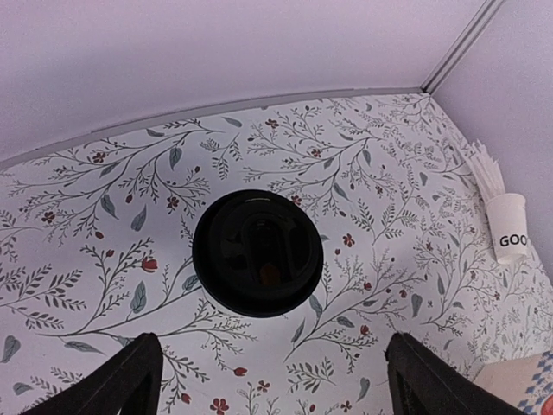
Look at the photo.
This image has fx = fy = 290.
What depth would a depth sensor at the camera report for the lid (cm)? Format: JSON
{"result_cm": 17.8}
Check whether the lid measures more than 21 centimeters from side to side. Format: JSON
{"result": false}
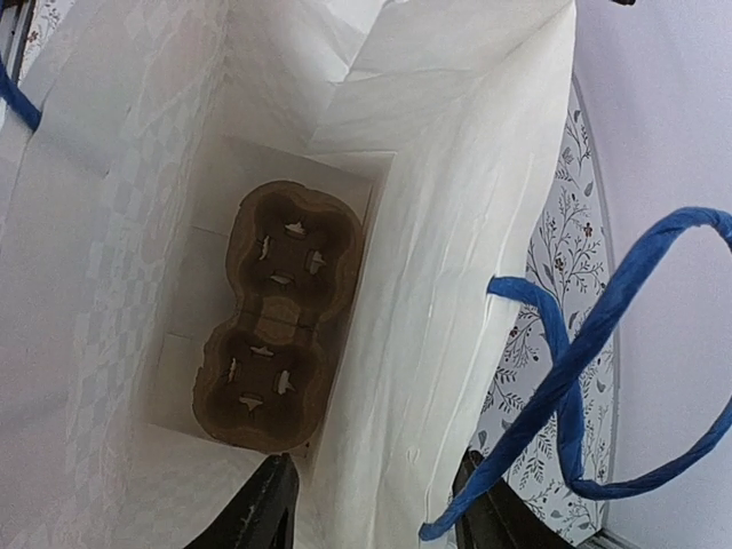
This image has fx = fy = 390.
What depth would a depth sensor at the camera report for the brown cardboard cup carrier (cm)? Format: JSON
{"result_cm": 29.8}
Check whether the brown cardboard cup carrier measures more than 5 centimeters from side to side. Format: JSON
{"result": true}
